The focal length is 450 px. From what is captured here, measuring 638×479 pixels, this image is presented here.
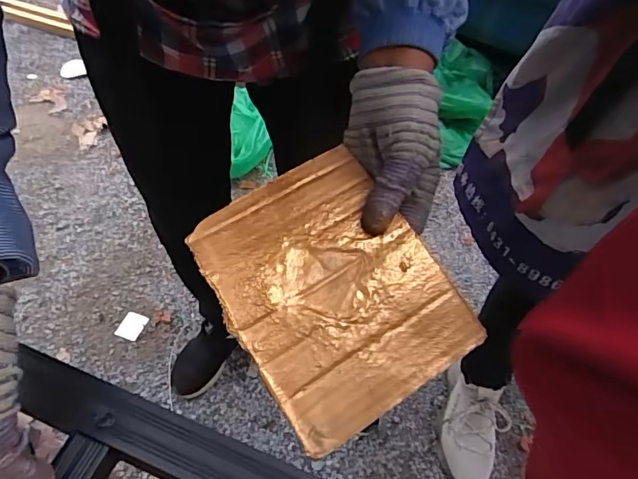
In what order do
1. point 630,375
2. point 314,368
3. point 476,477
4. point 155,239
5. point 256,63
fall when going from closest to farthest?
1. point 630,375
2. point 314,368
3. point 256,63
4. point 476,477
5. point 155,239

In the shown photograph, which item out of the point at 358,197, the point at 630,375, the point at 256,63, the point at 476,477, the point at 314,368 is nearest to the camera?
the point at 630,375

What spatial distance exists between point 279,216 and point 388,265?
8.3 cm

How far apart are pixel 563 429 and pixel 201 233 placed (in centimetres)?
24.5

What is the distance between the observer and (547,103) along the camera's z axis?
503 millimetres

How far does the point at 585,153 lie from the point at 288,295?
325 millimetres

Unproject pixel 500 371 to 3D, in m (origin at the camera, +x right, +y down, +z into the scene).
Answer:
(0.332, 0.241, 0.831)

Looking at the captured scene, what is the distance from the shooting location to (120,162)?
1.227 metres

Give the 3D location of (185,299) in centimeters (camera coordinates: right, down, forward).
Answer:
(-29.4, 13.2, 100.1)

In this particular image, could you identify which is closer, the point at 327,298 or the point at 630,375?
the point at 630,375

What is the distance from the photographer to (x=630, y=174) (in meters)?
0.406

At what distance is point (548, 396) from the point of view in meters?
0.125

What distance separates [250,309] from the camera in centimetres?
29.4

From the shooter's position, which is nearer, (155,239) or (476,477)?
(476,477)

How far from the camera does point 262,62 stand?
0.429m

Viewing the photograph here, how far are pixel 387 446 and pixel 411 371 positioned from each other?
0.670m

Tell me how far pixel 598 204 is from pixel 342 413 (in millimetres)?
339

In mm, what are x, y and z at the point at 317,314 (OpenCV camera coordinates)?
(-1, 49, 297)

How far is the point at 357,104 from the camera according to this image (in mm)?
325

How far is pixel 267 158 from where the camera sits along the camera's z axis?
4.148 feet

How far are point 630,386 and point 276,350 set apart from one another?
215 millimetres

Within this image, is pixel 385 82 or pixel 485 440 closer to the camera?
pixel 385 82

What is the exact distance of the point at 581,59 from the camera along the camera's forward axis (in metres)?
0.446
